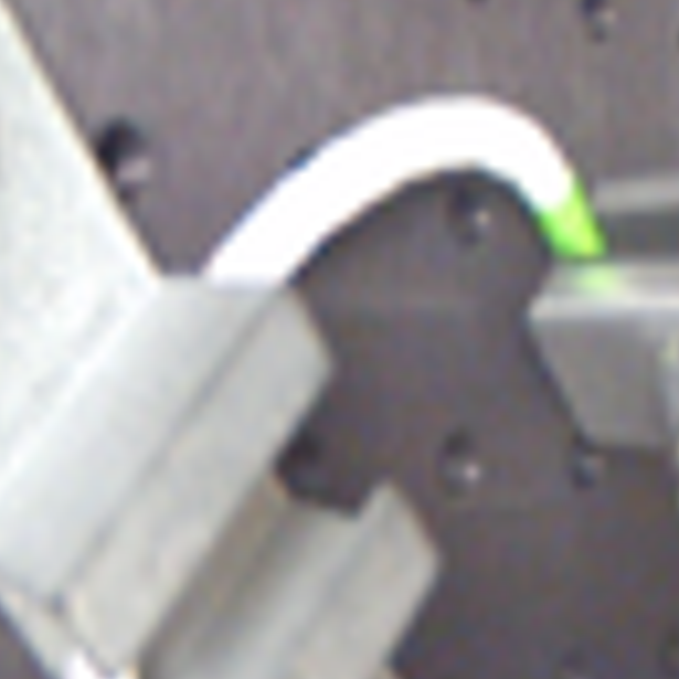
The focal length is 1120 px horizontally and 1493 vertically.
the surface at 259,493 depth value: 12.2 centimetres
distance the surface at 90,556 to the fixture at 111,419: 1.5 centimetres
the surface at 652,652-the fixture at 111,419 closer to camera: the fixture at 111,419
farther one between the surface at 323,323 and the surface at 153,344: the surface at 323,323
